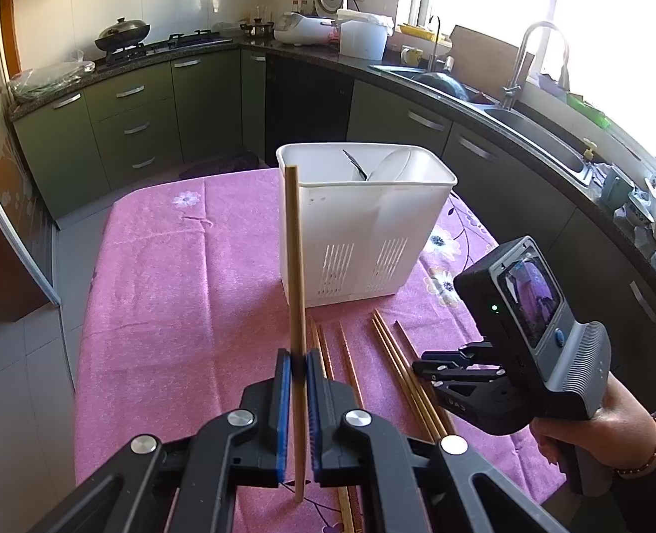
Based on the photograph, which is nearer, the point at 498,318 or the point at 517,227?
the point at 498,318

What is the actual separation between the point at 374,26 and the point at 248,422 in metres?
1.372

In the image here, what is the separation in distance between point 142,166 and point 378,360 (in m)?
1.734

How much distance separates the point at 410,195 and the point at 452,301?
0.595ft

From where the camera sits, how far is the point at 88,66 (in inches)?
37.19

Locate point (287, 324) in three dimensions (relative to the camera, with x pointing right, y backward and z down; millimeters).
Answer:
(-40, -306, 58)

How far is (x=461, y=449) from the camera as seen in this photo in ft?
0.212

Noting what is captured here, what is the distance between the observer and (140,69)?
3.526ft

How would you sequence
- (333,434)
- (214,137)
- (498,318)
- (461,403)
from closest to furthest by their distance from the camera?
(333,434) < (498,318) < (461,403) < (214,137)

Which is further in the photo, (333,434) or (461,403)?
(461,403)

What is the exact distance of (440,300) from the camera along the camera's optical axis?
355 millimetres

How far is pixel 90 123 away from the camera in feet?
3.502

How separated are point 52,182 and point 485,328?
1.853 metres

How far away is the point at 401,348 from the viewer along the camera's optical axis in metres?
0.304

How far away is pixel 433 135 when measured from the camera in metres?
0.814

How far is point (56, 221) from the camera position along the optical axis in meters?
1.235

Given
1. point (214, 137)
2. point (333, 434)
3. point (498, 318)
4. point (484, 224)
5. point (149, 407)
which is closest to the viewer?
point (333, 434)

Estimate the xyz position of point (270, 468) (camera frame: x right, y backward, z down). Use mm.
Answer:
(-13, -63, 49)

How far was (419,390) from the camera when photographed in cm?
27.2

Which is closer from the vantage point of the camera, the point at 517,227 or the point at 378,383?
the point at 378,383

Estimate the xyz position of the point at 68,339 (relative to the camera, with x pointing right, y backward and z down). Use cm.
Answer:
(-105.0, -89.6, 28.7)

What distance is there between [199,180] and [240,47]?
1393 mm

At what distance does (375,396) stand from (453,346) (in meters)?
0.111
